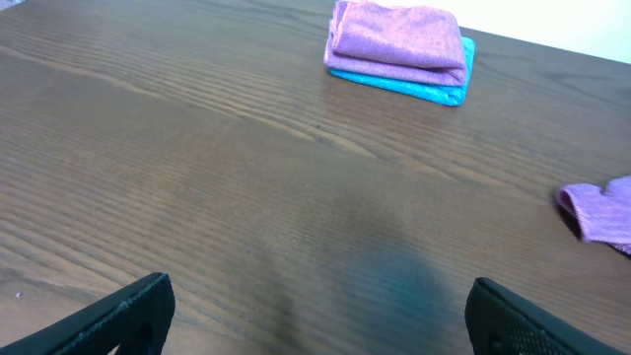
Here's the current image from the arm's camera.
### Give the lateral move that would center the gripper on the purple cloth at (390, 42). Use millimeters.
right 76

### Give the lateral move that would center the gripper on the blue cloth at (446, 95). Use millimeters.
right 142

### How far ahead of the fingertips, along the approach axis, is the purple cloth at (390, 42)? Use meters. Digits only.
0.289

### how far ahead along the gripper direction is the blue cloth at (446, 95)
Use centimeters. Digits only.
28.7

